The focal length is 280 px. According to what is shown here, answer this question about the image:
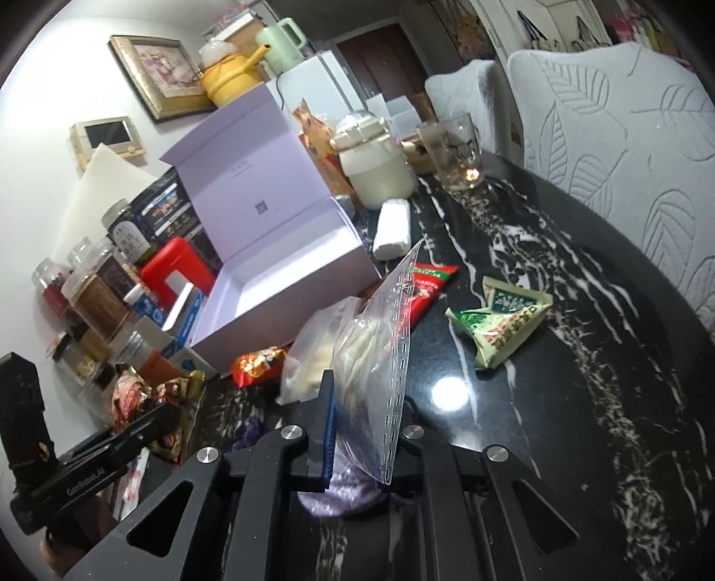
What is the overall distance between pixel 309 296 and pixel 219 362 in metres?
0.137

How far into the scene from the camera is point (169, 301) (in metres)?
0.354

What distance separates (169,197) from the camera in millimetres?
403

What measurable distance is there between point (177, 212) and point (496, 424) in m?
0.549

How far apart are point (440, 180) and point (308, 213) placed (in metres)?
0.223

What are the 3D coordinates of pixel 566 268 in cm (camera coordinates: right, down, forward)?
(18.6, -3.2, 18.5)

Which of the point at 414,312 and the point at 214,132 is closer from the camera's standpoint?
the point at 414,312

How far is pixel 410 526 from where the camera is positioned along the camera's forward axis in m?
0.115

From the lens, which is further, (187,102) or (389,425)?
(187,102)

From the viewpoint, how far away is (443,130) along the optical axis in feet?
1.006

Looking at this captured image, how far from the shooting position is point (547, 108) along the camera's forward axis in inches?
9.89

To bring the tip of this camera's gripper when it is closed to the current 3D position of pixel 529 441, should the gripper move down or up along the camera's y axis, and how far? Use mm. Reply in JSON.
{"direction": "down", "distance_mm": 41}

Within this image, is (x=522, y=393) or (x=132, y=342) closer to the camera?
(x=522, y=393)

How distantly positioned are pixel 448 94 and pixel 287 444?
91.2 centimetres

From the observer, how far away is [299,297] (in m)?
0.262

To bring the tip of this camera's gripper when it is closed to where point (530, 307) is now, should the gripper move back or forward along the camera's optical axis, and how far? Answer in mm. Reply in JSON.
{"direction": "forward", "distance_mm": 31}

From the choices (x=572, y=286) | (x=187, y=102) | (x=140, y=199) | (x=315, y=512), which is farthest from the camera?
(x=187, y=102)

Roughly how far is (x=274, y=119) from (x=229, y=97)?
2.396ft

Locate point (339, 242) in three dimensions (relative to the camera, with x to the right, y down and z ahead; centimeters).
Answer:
(-1.9, -9.3, 40.9)

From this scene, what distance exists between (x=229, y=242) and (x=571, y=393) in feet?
1.628

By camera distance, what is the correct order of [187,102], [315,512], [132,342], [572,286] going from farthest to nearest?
[187,102]
[132,342]
[572,286]
[315,512]

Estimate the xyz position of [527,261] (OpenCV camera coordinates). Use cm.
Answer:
(16.1, -3.9, 21.3)

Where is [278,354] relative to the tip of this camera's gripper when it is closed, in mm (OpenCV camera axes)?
(-69, 10, 116)

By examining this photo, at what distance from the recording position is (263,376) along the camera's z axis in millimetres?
233

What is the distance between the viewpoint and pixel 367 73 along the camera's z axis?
2.711 metres

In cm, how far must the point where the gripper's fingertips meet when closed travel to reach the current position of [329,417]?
4.3

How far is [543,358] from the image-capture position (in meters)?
0.149
